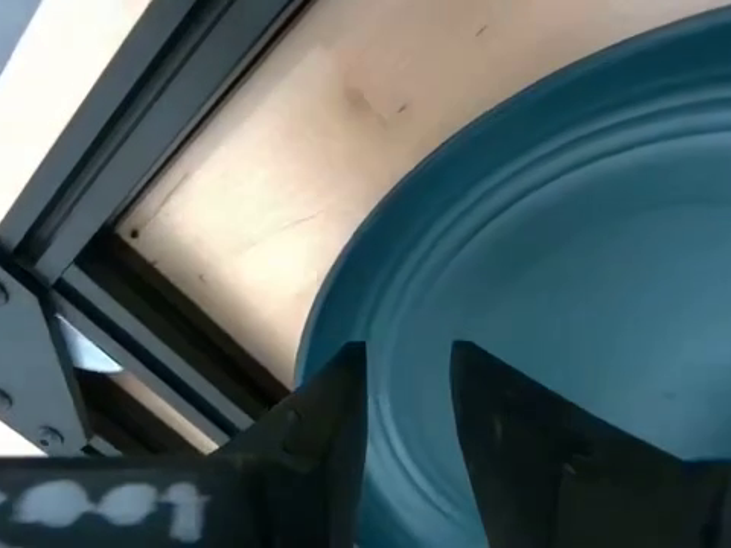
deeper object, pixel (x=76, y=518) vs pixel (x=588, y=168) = pixel (x=588, y=168)
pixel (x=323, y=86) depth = 117 mm
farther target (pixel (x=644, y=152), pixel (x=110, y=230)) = pixel (x=110, y=230)
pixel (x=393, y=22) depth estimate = 107 mm
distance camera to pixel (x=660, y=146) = 105 mm
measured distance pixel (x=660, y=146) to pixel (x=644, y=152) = 3 mm
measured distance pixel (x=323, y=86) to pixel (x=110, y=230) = 78 mm
